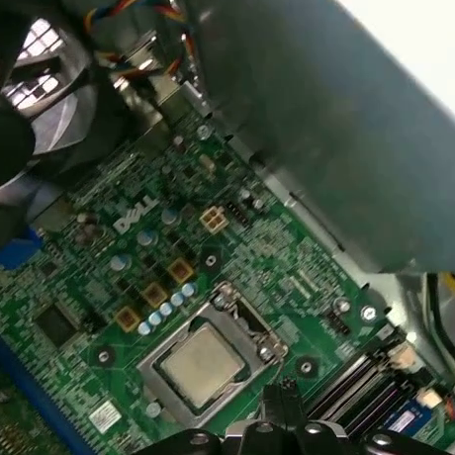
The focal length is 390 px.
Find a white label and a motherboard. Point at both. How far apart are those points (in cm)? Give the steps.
White label: pixel (106, 415), depth ≈ 20.3 cm
Motherboard: pixel (176, 292), depth ≈ 20.6 cm
Gap in the image plane ≈ 7.4 cm
Depth gap = 20.6 − 20.3 = 0.3 cm
Distance = √(gap in the image plane² + depth gap²) = √(7.4² + 0.3²) = 7.4 cm
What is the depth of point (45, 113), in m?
0.149
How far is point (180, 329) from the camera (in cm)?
20.5
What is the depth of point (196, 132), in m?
0.217
